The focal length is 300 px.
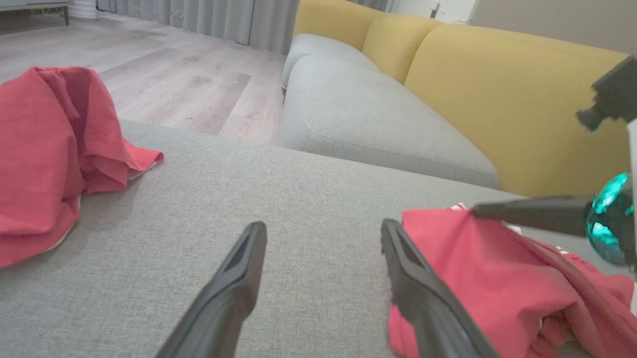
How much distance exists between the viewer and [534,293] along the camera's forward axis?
0.185 metres

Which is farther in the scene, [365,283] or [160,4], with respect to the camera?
[160,4]

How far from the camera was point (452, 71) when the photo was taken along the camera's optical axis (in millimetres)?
1210

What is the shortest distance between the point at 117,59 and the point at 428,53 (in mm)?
1851

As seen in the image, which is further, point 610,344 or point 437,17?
point 437,17

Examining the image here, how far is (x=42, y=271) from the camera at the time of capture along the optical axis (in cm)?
19.2

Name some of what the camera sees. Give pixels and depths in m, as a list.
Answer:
- garment (467,272): 0.223 m

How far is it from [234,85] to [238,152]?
176.5 centimetres

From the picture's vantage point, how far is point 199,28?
3465mm

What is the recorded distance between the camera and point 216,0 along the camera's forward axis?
3.346m

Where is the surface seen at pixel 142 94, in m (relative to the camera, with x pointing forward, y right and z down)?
(1.505, -0.881, -0.424)

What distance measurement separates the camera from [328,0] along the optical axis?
2.659 meters

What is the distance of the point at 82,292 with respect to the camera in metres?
0.186

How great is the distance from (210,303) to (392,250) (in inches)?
2.11

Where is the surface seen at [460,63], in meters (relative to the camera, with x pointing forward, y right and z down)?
(1.173, 0.552, -0.448)

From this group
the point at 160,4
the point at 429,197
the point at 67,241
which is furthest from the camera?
the point at 160,4

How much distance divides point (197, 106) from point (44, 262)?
1467mm

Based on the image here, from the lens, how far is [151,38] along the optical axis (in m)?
2.656
